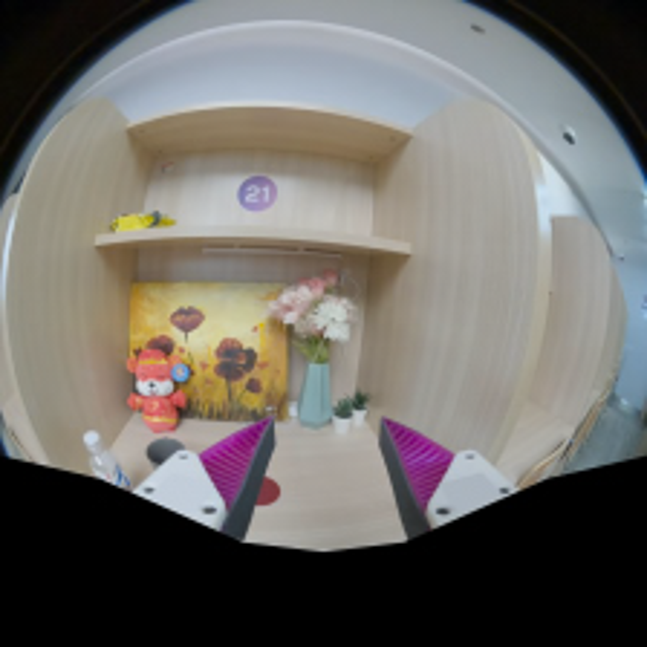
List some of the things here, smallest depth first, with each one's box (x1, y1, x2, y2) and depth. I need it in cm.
- yellow object: [110, 211, 176, 231]; 43.0 cm
- red circular coaster: [257, 477, 280, 505]; 43.1 cm
- red plush toy: [127, 349, 188, 433]; 52.6 cm
- pink and white flowers: [269, 269, 355, 364]; 58.2 cm
- teal vase: [298, 364, 332, 427]; 65.6 cm
- yellow flower painting: [130, 283, 289, 422]; 66.8 cm
- small potted plant: [332, 396, 352, 433]; 68.5 cm
- small potted plant: [352, 390, 370, 427]; 71.3 cm

